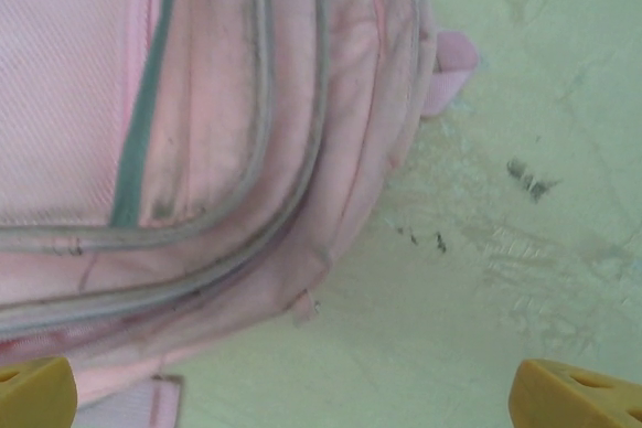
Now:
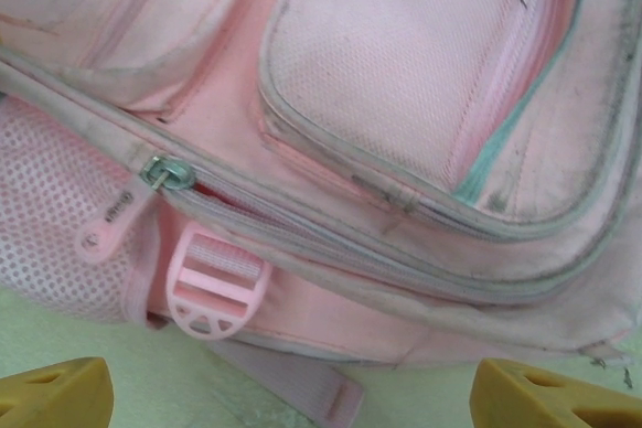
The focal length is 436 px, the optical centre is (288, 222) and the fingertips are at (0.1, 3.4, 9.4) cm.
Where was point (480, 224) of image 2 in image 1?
[148, 241]
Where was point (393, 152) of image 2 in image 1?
[30, 210]
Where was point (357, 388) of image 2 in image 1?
[172, 385]
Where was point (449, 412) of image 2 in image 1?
[272, 361]
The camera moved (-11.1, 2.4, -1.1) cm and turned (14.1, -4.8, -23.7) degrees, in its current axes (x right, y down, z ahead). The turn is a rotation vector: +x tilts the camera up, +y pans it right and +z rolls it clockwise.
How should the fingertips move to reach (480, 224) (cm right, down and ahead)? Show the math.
In image 1: (148, 241)
Lens distortion: small
With the camera's turn undone = (148, 241) rotated by (-14.1, 4.8, 23.7) degrees = (166, 295)
Disparity in x = 166 − 480 = -314 px
Pixels from centre = 166 − 288 = -122 px
Depth = (focal length × move right − pixels from centre × move ahead) ÷ disparity = (436 × (-11.1) − (-122) × (-1.1)) ÷ (-314) = (-4839.6 − 134.2) ÷ (-314) = -4973.8 ÷ (-314) = 15.8 cm
Right of the camera = (x − centre x) × depth ÷ focal length = (480 − 288) × 15.8 ÷ 436 = 7.0 cm
Down from the camera = (y − centre y) × depth ÷ focal length = (224 − 222) × 15.8 ÷ 436 = 0.1 cm
Offset = (right, down, depth) − fingertips = (7.0, 0.1, 15.8) − (0.1, 3.4, 9.4) = (6.9, -3.3, 6.4) cm
Between the fingers? no
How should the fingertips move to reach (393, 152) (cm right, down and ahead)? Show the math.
In image 1: (30, 210)
Lens distortion: small
With the camera's turn undone = (30, 210) rotated by (-14.1, 4.8, 23.7) degrees = (81, 222)
Disparity in x = 81 − 393 = -312 px
Pixels from centre = 81 − 288 = -207 px
Depth = (focal length × move right − pixels from centre × move ahead) ÷ disparity = (436 × (-11.1) − (-207) × (-1.1)) ÷ (-312) = (-4839.6 − 227.7) ÷ (-312) = -5067.3 ÷ (-312) = 16.2 cm
Right of the camera = (x − centre x) × depth ÷ focal length = (393 − 288) × 16.2 ÷ 436 = 3.9 cm
Down from the camera = (y − centre y) × depth ÷ focal length = (152 − 222) × 16.2 ÷ 436 = -2.6 cm
Offset = (right, down, depth) − fingertips = (3.9, -2.6, 16.2) − (0.1, 3.4, 9.4) = (3.8, -6.0, 6.8) cm
Between the fingers? no
